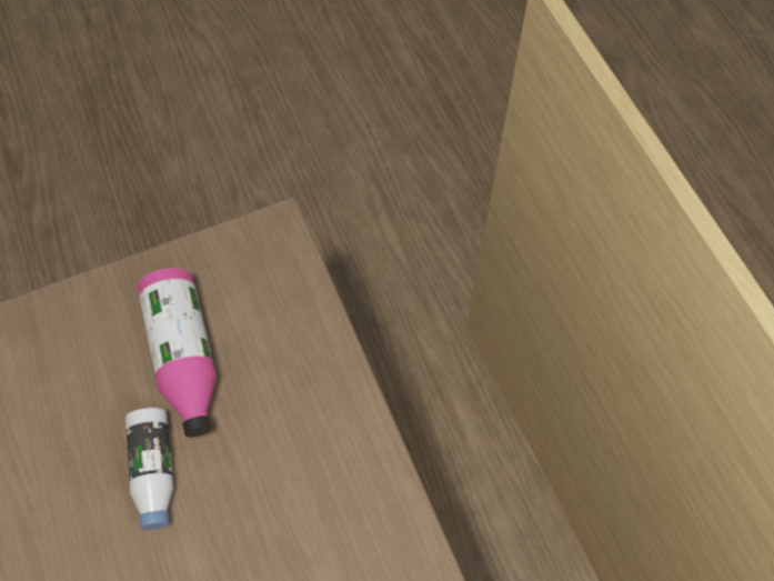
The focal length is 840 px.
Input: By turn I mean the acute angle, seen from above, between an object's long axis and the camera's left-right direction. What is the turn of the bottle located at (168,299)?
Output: 73°.
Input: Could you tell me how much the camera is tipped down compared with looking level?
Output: 64°.
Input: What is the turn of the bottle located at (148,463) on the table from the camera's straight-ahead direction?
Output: 10°.
